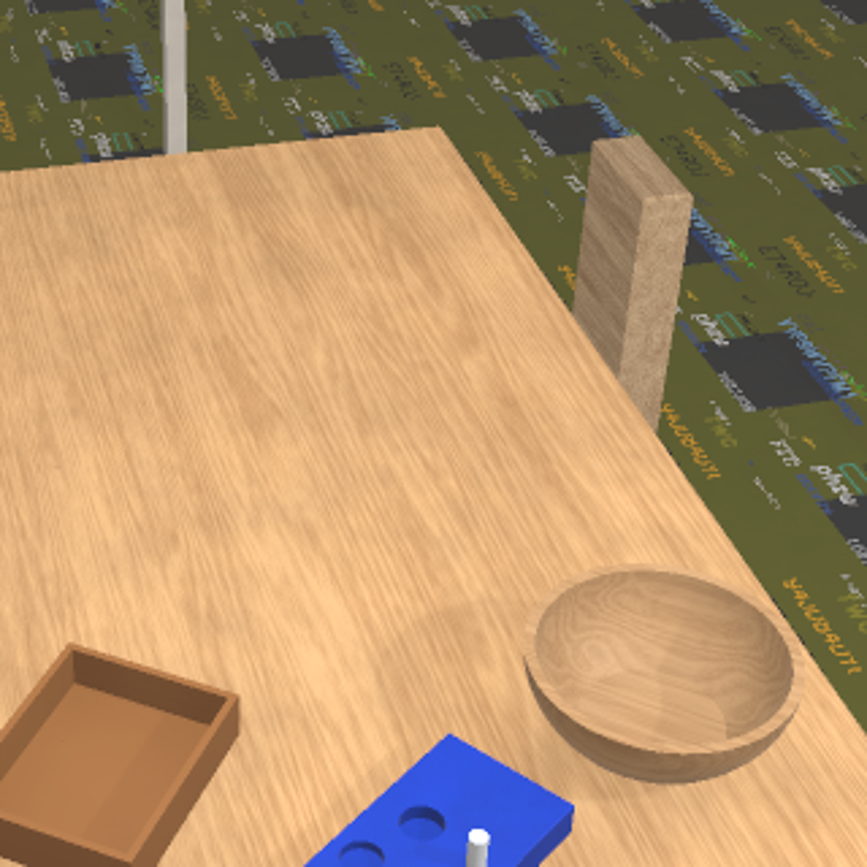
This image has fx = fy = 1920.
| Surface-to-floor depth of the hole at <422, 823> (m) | 0.007 |
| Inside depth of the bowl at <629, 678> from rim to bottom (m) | 0.038 |
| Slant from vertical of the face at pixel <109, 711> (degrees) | 89 |
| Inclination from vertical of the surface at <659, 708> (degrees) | 90 |
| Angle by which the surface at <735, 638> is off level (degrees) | 64 |
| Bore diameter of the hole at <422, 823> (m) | 0.018 |
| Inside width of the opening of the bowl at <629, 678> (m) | 0.103 |
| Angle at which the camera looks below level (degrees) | 36 |
